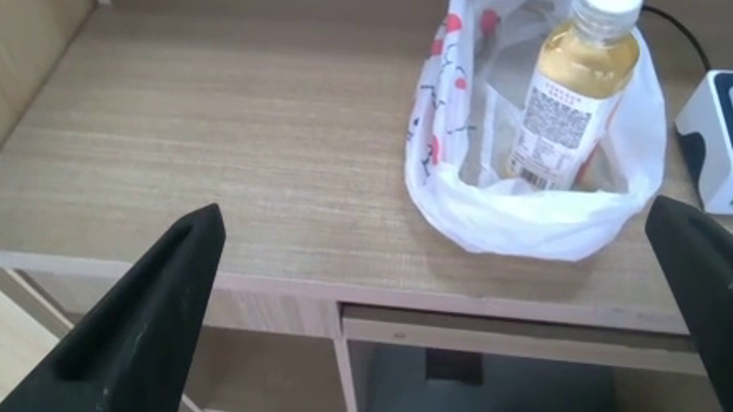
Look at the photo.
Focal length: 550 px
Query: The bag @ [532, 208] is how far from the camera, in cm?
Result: 35.4 centimeters
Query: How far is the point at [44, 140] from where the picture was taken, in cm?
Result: 49.8 centimeters
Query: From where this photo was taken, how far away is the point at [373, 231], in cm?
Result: 43.6 centimeters
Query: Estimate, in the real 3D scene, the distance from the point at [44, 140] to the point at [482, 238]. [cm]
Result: 39.3 centimeters
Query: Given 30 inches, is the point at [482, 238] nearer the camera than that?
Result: Yes
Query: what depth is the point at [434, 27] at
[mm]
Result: 593 millimeters
